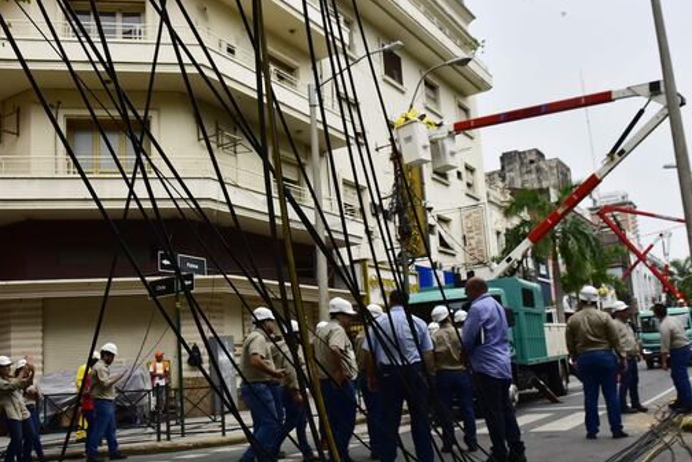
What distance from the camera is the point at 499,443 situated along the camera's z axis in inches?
259

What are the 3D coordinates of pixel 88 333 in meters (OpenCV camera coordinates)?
(-6.69, 2.66, 17.66)

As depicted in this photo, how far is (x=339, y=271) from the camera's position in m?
3.41

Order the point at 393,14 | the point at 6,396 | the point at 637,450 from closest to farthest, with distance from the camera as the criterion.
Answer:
the point at 637,450
the point at 6,396
the point at 393,14

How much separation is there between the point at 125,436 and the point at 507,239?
2272 cm

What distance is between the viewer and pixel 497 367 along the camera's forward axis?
23.2 feet

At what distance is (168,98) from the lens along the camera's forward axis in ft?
62.7

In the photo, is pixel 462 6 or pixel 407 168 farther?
pixel 462 6

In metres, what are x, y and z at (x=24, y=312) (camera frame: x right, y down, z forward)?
(-8.26, 2.09, 17.30)

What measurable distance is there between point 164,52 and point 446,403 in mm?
11803

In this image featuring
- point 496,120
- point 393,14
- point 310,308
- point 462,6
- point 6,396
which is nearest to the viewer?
point 6,396

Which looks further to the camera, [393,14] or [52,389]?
[393,14]

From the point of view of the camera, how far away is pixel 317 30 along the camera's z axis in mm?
23122

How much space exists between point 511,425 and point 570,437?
232 centimetres

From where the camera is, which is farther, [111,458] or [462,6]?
[462,6]

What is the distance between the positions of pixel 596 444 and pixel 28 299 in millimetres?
14368

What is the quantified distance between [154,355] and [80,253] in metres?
3.28

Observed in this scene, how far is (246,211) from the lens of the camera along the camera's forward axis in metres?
18.6

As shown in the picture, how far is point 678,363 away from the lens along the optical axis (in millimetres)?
10819

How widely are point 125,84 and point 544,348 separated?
12.1 meters

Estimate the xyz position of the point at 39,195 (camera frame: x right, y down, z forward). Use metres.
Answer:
(-7.59, -0.88, 16.81)

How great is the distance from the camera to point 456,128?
16.3m

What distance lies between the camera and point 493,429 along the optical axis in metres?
6.66
